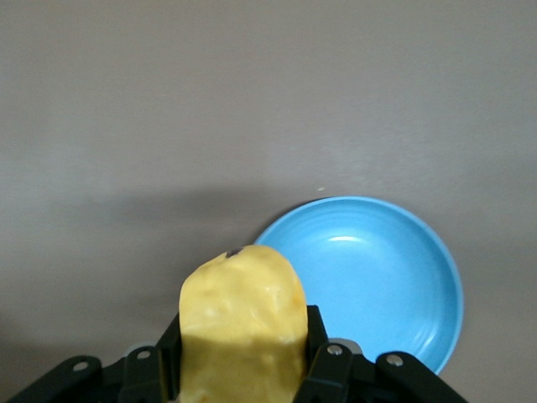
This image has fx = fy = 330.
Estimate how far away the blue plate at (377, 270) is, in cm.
28.1
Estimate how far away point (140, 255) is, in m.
0.32
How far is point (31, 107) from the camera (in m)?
0.31
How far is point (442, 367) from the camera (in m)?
0.28
